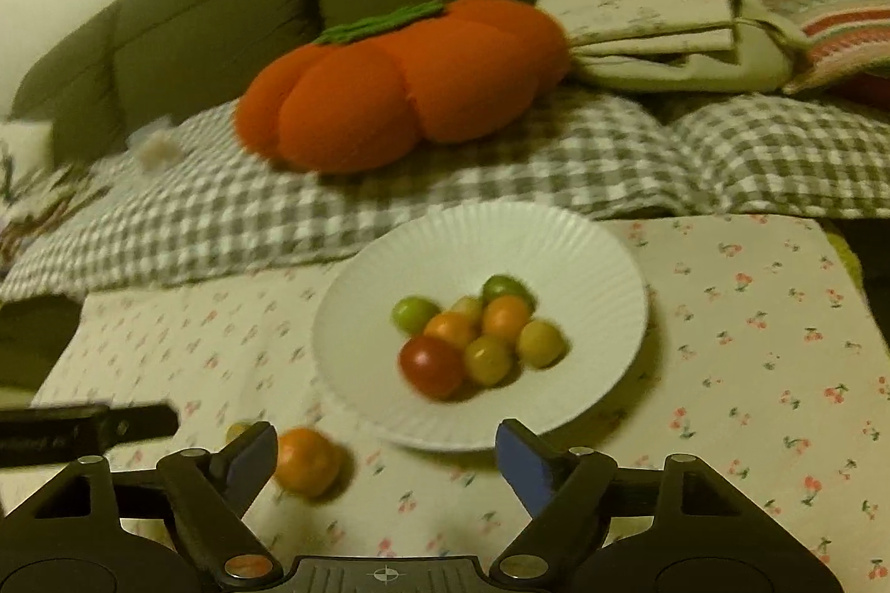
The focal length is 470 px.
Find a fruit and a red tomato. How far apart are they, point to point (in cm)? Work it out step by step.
Fruit: at (542, 346), depth ~ 25.1 cm
Red tomato: at (434, 365), depth ~ 25.0 cm
Difference across the image ~ 6.2 cm
Depth difference = 25.1 - 25.0 = 0.1 cm
Distance = sqrt(difference across the image**2 + depth difference**2) = sqrt(6.2**2 + 0.1**2) = 6.2 cm
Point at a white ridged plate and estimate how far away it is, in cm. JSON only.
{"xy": [587, 286], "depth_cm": 28.2}
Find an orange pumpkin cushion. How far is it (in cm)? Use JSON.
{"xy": [448, 78], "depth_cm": 34.1}
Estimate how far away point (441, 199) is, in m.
0.387
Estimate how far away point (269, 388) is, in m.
0.335
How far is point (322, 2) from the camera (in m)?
0.763
